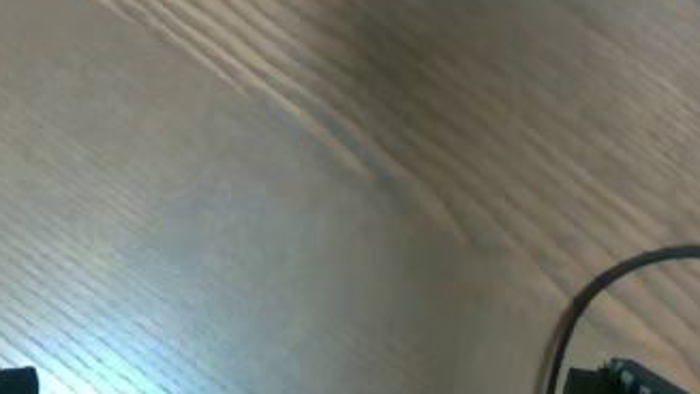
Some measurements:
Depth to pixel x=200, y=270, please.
13.8 inches, roughly.

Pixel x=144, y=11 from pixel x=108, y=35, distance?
approx 0.9 inches

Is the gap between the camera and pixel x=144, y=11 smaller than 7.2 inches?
No

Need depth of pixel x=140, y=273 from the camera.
Roughly 13.7 inches from the viewpoint.

